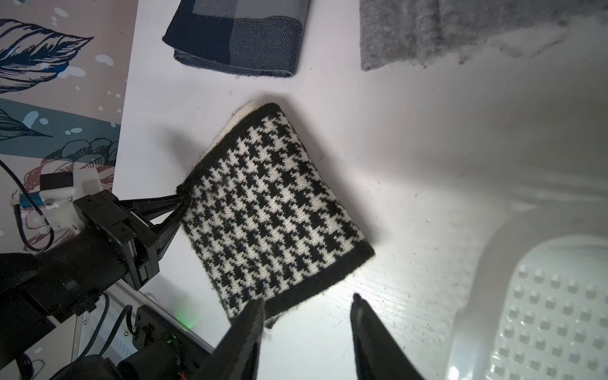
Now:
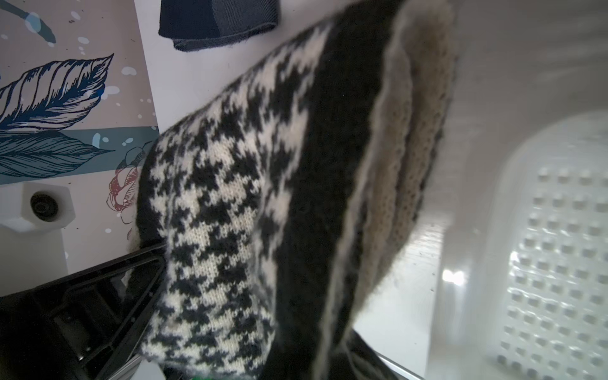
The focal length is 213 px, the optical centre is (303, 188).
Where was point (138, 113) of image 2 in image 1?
[99, 104]
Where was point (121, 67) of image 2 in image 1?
[97, 53]
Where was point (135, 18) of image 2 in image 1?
[133, 15]
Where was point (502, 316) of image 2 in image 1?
out of view
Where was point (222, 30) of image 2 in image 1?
[234, 60]
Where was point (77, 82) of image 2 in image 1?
[33, 50]
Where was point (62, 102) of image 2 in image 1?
[2, 64]
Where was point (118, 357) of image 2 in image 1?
moved
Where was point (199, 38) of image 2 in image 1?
[206, 56]
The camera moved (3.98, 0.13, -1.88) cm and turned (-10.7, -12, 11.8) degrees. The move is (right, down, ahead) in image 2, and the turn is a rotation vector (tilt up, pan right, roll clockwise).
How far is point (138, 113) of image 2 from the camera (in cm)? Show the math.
Same point in image 1: (99, 104)
Lens distortion: small
Corrected for the turn = (99, 104) rotated by (10.7, 12, -11.8) degrees = (146, 110)
Parallax in x = 146 − 138 = 8 px, too small to triangulate
Depth ≈ 49.0 cm
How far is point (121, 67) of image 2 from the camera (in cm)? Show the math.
Same point in image 1: (97, 53)
Lens distortion: small, but non-square pixels can throw off triangulation
Depth ≈ 45.4 cm
